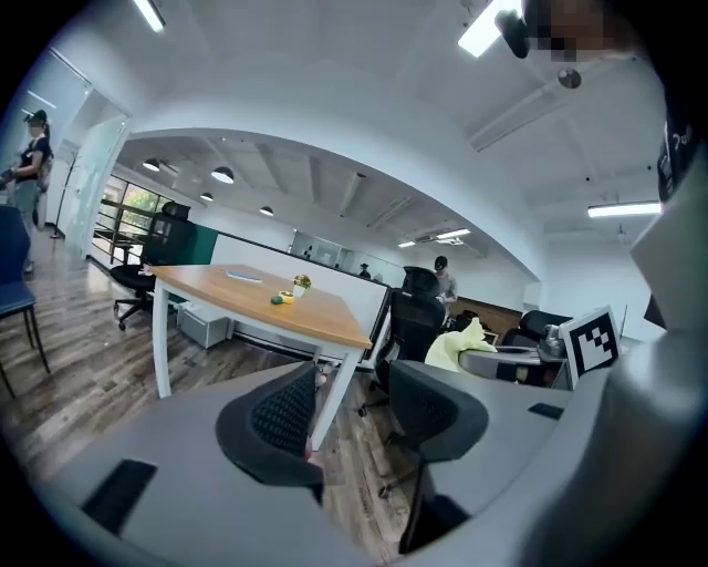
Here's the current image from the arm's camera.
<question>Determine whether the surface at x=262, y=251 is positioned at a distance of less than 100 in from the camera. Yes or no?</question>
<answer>yes</answer>
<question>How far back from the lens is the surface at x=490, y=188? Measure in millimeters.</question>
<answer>2028 mm</answer>
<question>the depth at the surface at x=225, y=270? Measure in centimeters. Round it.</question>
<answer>93 cm</answer>
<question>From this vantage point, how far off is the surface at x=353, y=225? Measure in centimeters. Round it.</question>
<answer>598 cm</answer>
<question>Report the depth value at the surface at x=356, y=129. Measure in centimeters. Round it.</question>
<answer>158 cm</answer>
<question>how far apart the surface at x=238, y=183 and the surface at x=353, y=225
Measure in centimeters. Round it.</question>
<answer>466 cm</answer>
